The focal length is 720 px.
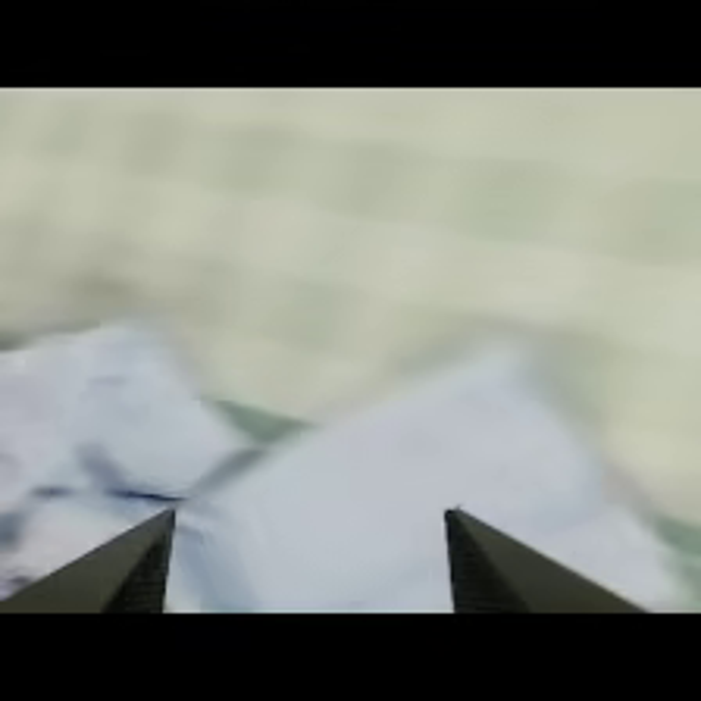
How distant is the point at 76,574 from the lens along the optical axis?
0.148 metres

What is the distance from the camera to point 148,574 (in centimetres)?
17.0

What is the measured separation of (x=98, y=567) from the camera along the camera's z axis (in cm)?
15.2

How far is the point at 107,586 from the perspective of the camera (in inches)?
5.73

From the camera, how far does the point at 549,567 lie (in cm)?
15.3

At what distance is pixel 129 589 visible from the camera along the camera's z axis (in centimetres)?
15.6
